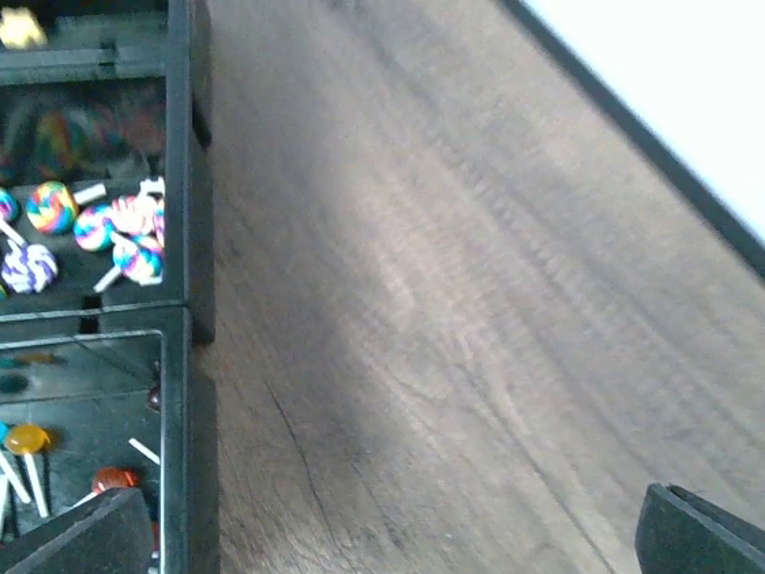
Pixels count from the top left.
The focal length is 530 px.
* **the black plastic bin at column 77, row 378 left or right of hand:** left
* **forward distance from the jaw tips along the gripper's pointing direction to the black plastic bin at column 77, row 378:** 0.125 m
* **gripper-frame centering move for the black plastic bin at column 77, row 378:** 0.137 m left, then 0.046 m down
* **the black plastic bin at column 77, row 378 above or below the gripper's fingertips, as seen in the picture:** above
